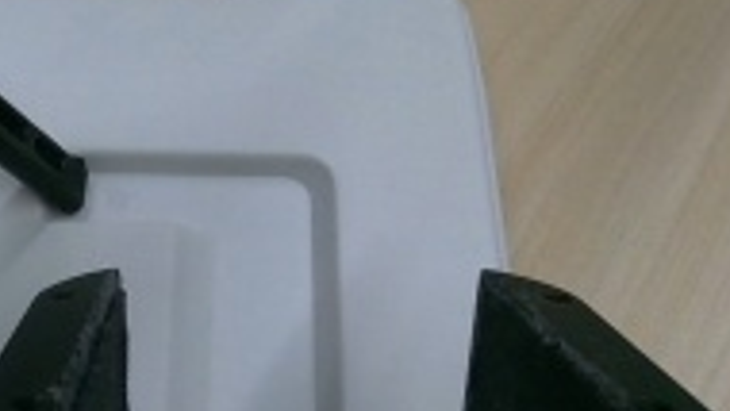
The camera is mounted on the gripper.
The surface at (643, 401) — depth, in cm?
The depth is 7.6 centimetres.
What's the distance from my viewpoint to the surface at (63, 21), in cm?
I'd estimate 18.4 centimetres.
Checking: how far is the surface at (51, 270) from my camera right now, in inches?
6.2 inches from the camera.
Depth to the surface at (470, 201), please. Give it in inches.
6.9 inches.
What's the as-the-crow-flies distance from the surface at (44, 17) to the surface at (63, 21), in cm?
~0.5 centimetres
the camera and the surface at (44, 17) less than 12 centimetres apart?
No
